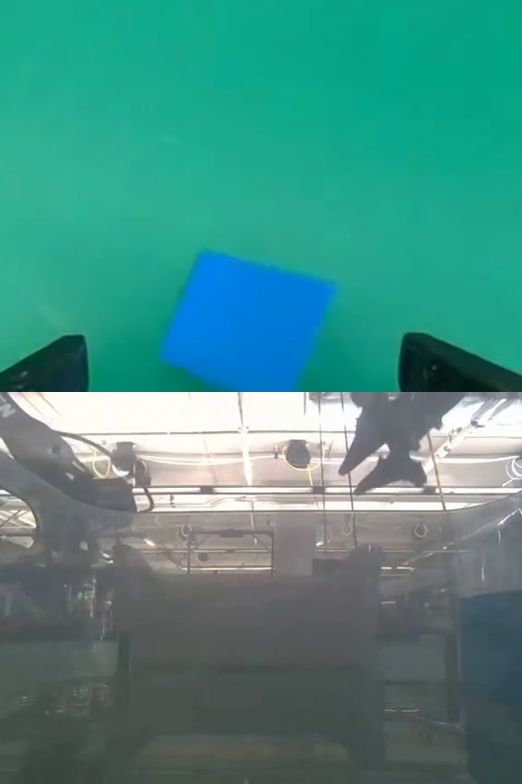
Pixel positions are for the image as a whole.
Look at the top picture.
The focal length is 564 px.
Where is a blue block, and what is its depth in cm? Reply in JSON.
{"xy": [245, 328], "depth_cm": 13.0}
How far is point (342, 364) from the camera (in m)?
0.137
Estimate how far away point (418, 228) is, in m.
0.141
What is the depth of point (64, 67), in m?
0.144
